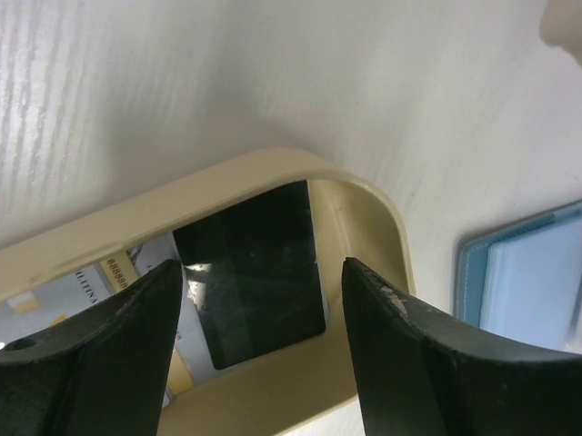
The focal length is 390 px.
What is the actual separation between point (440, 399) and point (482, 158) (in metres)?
0.147

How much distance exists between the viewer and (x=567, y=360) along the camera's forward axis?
43 millimetres

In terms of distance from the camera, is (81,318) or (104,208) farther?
(104,208)

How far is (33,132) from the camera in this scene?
0.122 metres

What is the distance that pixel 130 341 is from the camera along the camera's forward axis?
9.0cm

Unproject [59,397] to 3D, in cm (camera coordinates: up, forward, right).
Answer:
(-2.8, 5.9, -3.6)

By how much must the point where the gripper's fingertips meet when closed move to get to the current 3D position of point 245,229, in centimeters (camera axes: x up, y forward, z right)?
(1.5, 0.2, -0.6)

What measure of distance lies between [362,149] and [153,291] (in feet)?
0.330

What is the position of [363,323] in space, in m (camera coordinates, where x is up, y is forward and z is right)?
(-0.031, 0.118, 0.021)

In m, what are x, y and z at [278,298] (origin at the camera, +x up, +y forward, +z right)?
(-0.034, 0.168, -0.006)

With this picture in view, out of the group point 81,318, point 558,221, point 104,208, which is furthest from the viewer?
point 558,221

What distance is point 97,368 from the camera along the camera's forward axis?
0.073 m

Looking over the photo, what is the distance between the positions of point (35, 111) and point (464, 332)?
0.445ft

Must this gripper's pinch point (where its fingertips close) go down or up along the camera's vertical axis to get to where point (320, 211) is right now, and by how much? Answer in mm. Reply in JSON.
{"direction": "up", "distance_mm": 22}

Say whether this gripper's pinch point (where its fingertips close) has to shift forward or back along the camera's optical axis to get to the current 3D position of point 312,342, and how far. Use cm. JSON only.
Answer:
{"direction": "forward", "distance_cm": 3.2}

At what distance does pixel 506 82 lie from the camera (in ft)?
0.575

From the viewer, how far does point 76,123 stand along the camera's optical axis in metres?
0.125

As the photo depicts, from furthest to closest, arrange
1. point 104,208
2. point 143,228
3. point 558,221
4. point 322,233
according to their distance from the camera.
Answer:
point 558,221 → point 322,233 → point 104,208 → point 143,228

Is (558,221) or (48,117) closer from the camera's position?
(48,117)

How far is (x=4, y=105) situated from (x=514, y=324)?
26.0 cm

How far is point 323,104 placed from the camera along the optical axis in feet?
0.497

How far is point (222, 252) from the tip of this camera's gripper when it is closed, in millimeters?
16

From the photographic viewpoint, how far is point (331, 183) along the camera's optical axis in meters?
0.156

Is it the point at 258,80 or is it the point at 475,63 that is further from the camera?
the point at 475,63

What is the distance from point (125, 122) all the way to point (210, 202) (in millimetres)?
45

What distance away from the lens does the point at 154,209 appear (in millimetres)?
122
